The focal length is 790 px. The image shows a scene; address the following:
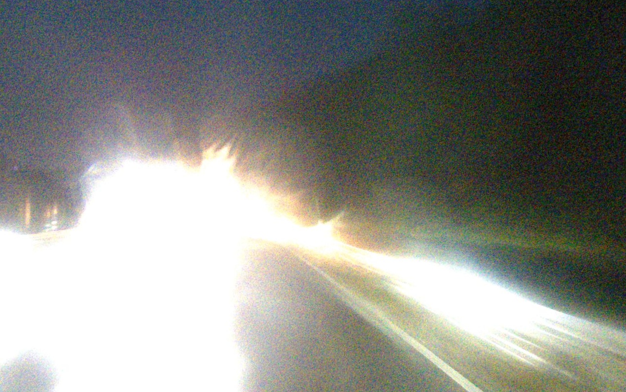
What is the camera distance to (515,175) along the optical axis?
22.8m

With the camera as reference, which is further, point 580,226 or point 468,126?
point 468,126

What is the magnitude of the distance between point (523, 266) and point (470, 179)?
12.0 meters

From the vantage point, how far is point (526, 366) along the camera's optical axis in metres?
7.49

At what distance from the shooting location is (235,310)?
12458mm

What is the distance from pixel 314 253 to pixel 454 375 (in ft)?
62.2

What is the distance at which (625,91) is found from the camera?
894 inches

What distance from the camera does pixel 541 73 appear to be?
26021 millimetres

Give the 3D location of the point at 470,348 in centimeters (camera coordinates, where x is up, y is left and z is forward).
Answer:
(-157, -169, 863)

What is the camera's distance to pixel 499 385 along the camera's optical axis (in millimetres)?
7135

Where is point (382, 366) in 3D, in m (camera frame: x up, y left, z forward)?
(-1.63, -0.70, 8.01)

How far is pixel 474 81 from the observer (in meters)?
25.6

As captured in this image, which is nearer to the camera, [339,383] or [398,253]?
[339,383]

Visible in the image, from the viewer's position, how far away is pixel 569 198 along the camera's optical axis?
16966 mm

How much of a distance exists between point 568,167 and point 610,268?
7.74 m

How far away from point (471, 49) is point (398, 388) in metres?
24.0

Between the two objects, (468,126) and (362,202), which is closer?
(468,126)

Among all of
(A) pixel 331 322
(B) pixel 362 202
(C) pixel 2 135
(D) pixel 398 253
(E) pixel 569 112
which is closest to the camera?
(A) pixel 331 322

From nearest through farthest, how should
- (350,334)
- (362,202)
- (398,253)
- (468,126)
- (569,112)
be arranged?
(350,334)
(398,253)
(569,112)
(468,126)
(362,202)

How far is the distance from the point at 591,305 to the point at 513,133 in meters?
14.8

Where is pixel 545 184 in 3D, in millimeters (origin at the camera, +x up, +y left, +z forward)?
(247, -5528, 19214)

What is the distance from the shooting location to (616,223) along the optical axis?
13.4 metres

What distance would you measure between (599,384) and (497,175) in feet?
57.7
